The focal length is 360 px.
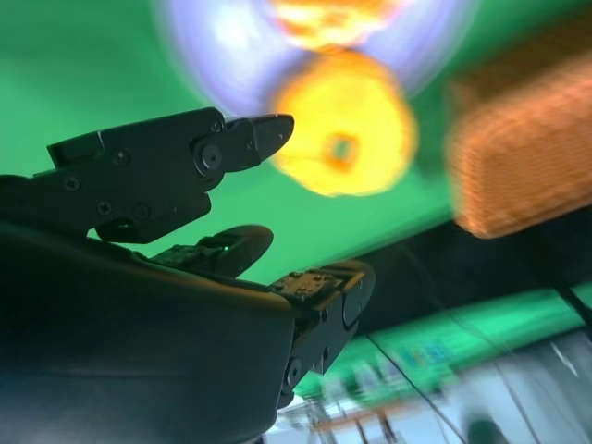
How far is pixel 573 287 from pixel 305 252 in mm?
588

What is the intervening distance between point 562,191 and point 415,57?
239 mm

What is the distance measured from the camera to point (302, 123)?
0.26 meters

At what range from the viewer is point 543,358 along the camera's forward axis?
1334mm

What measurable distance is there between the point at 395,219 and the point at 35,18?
16.37 inches

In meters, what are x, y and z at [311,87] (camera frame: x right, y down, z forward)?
(0.006, -0.091, 0.242)

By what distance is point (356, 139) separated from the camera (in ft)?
0.87

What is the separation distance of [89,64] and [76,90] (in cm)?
2.3

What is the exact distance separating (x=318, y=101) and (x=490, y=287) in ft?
2.26

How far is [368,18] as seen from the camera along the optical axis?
0.24 metres

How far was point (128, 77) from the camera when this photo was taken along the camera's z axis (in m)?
0.25

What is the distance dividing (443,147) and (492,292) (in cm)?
49.9

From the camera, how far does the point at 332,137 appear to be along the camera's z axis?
26.3 cm

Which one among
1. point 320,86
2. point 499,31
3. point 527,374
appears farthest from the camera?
point 527,374

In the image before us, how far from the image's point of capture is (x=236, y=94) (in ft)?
0.90

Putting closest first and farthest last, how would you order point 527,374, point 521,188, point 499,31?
point 499,31 < point 521,188 < point 527,374

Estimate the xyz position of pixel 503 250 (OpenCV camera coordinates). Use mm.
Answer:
(446, 64, 787)

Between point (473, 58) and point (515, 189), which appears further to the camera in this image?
point (515, 189)

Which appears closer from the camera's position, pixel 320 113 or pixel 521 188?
pixel 320 113

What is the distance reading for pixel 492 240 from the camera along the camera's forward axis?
80.3 centimetres

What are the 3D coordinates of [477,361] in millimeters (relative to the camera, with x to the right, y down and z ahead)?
(537, 428, 1087)

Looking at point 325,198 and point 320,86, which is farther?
point 325,198

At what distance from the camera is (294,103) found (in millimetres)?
249
